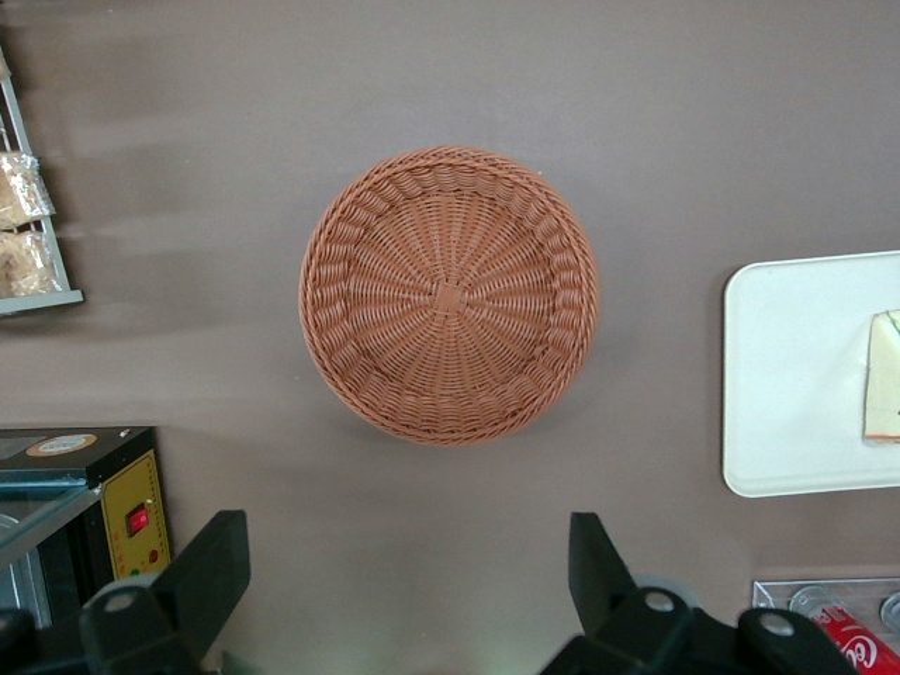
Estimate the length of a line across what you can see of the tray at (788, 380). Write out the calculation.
Actual span ≈ 26.5 cm
Edge pixels: (811, 259), (811, 492)
Apparent span = 492 - 259 = 233 px
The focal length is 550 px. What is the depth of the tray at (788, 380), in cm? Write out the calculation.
Distance = focal length × actual span / apparent span = 550 × 26.5 / 233 = 62.6 cm
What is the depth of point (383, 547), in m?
0.65
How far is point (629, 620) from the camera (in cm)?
9.9
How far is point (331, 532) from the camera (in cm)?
64.8
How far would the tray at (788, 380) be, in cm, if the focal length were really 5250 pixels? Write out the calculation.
Distance = focal length × actual span / apparent span = 5250 × 26.5 / 233 = 597.1 cm
